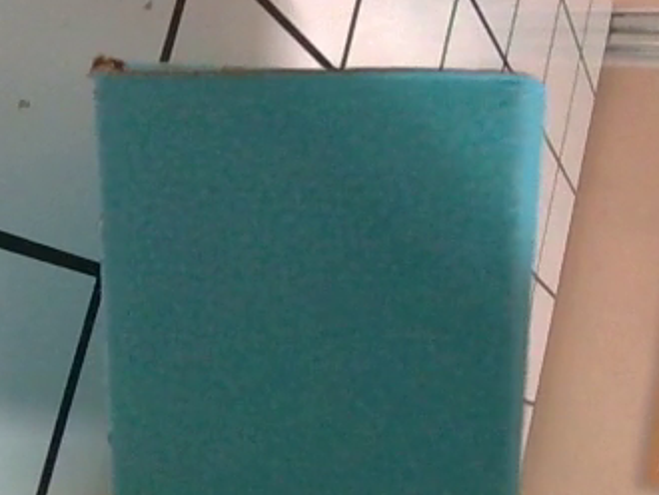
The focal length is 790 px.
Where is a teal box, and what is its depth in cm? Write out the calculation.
Pixel: (316, 232)
Endpoints: (110, 384), (522, 384)
Apparent span = 522 − 110 = 412 px
Real span ≈ 2.9 cm
Distance from the camera = focal length × real span ÷ apparent span = 790 × 2.9 ÷ 412 = 5.6 cm
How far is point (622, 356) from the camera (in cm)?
72.7
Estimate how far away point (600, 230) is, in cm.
76.3
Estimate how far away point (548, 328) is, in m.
0.72
